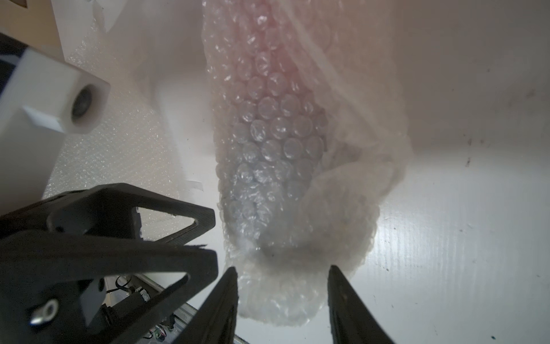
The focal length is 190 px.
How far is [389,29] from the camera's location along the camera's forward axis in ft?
0.449

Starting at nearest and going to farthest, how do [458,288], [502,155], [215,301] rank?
[215,301] < [502,155] < [458,288]

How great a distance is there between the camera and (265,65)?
90 millimetres

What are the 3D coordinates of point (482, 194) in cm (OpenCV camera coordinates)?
(13.7, 1.5, 12.8)

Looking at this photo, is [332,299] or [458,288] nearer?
[332,299]

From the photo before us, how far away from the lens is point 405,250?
0.157m

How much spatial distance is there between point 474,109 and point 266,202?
0.143 meters

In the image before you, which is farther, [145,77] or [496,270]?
[145,77]

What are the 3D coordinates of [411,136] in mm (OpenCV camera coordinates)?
(99, -23, 142)

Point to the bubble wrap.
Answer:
[280, 166]

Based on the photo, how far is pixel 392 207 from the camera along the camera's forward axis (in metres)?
0.157

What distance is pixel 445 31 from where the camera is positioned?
12.3 cm

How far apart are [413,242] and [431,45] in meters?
0.133

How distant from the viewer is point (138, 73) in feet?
0.999

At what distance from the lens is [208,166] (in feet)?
0.840

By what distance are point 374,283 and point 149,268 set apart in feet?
0.586

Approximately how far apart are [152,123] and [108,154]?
0.169m

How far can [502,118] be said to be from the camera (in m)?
0.117
